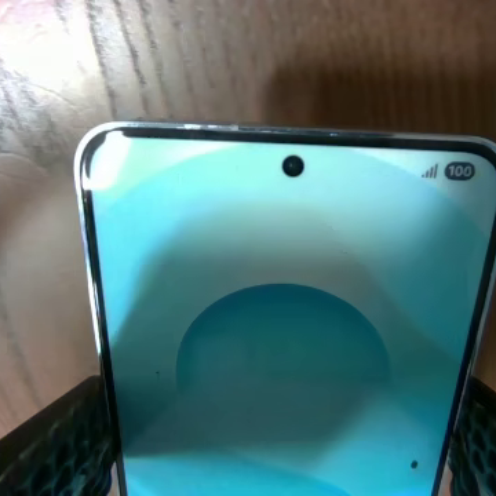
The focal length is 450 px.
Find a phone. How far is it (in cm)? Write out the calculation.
Location: (294, 245)
Endpoints: (93, 309), (485, 309)
Size in pixels = 485 - 93 = 392 px
True size ≈ 7.4 cm
Depth = focal length · true size / size in pixels = 450 · 7.4 / 392 = 8.5 cm
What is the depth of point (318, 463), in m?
0.097
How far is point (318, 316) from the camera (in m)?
0.085
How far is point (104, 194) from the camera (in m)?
0.078
